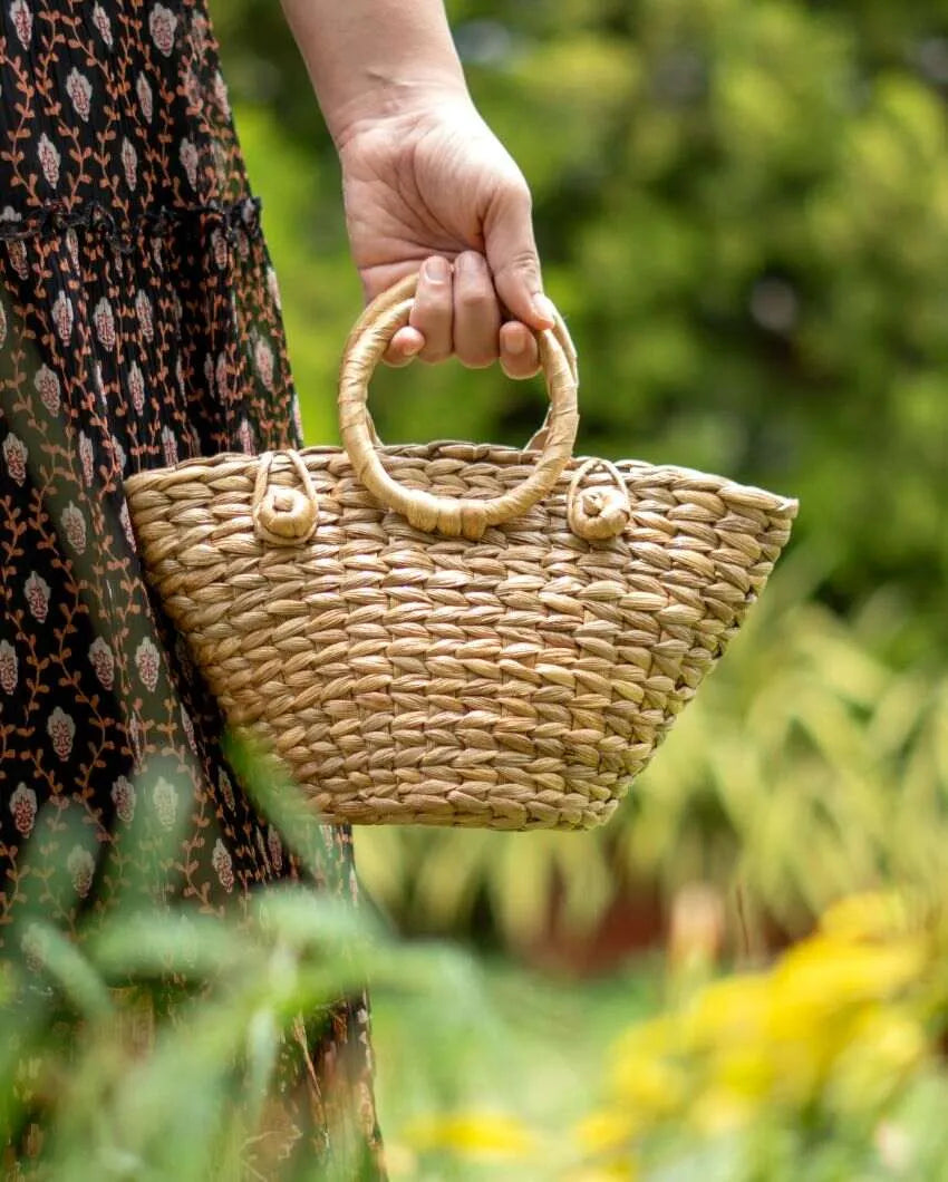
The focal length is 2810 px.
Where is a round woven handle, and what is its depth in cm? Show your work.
Pixel: (422, 500)
Endpoints: (341, 372), (557, 478)
Apparent size = √((557 − 341)² + (478 − 372)²) = 241 px
Physical size ≈ 10.7 cm
Distance from the camera = focal length × physical size / apparent size = 2810 × 10.7 / 241 = 124.8 cm
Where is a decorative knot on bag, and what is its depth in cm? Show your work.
Pixel: (283, 504)
Endpoints: (279, 453), (288, 545)
Apparent size = √((288 − 279)² + (545 − 453)²) = 92 px
Physical size ≈ 4.1 cm
Distance from the camera = focal length × physical size / apparent size = 2810 × 4.1 / 92 = 125.2 cm
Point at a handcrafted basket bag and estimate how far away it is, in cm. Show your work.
Pixel: (452, 604)
Endpoints: (150, 580), (735, 623)
Apparent size = √((735 − 150)² + (623 − 580)²) = 587 px
Physical size ≈ 26.1 cm
Distance from the camera = focal length × physical size / apparent size = 2810 × 26.1 / 587 = 124.9 cm
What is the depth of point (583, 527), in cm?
124.6
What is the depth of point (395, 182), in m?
1.345
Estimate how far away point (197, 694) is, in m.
1.297
